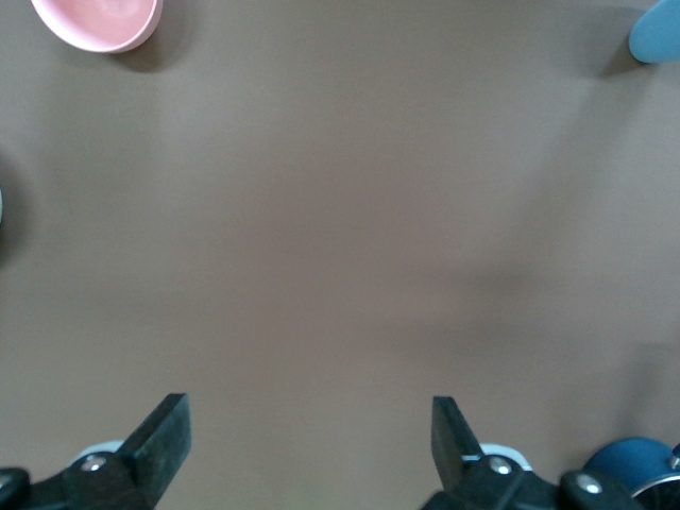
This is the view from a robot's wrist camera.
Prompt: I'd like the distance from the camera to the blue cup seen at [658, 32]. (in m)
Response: 0.441 meters.

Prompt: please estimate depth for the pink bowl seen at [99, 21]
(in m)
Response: 0.466 meters.

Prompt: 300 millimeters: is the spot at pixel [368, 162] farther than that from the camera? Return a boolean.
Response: True

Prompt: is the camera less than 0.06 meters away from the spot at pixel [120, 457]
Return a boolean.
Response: False

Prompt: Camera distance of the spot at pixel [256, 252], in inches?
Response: 21.2 inches.

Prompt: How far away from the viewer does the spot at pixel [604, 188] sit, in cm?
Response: 52.2 centimeters.

